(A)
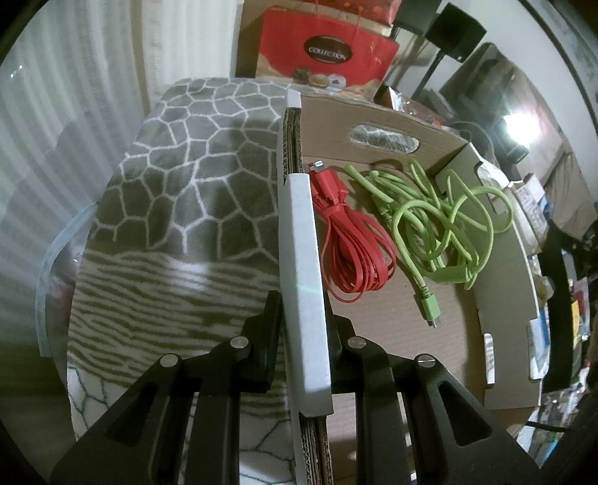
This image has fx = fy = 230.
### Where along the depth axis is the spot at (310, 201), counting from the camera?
0.080 m

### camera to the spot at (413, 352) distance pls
0.125 m

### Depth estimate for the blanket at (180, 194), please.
0.143 m

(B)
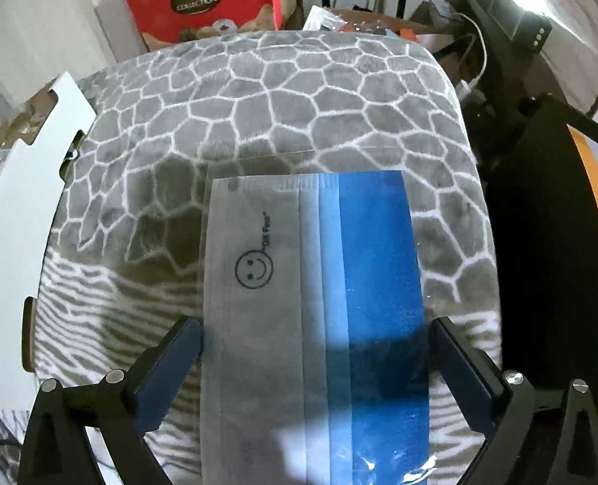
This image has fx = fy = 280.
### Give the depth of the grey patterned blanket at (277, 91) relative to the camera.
0.170 m

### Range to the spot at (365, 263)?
0.116 m

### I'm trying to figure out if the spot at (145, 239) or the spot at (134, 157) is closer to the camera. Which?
the spot at (145, 239)

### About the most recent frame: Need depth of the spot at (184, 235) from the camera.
0.133 m

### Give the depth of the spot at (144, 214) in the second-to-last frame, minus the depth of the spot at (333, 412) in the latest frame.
0.039 m

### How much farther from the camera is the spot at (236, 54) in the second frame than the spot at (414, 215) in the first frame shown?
0.046 m

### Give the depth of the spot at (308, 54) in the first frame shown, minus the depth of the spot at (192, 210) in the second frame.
0.264 m

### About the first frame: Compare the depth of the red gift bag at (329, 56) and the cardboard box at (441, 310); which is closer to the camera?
the cardboard box

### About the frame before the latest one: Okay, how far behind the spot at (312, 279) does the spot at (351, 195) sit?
0.098 m

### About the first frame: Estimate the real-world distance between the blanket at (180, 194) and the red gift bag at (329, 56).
0.515 m

